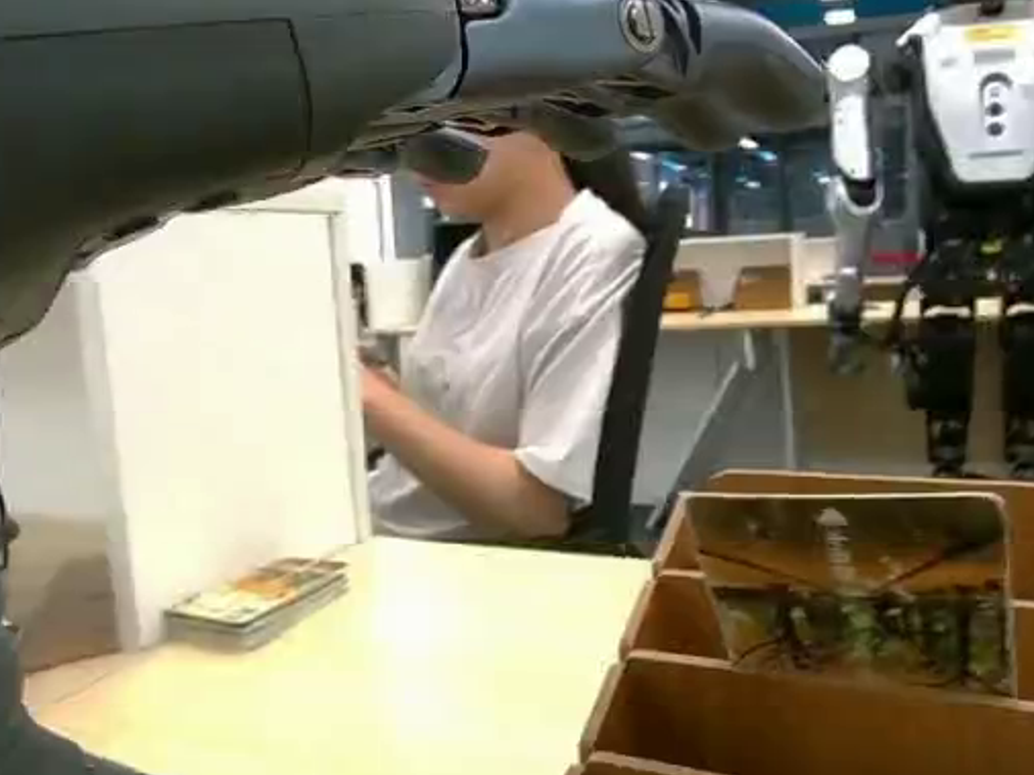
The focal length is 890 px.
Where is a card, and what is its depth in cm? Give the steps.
Pixel: (855, 581)
Endpoints: (714, 596), (1009, 593)
Size in the image = √((1009 - 714)² + (596 - 593)²) = 295 px
Actual size ≈ 5.1 cm
Distance = focal length · actual size / size in the image = 890 · 5.1 / 295 = 15.4 cm
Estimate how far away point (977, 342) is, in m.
1.990
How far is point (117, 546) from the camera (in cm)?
46.7
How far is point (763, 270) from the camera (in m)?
2.844
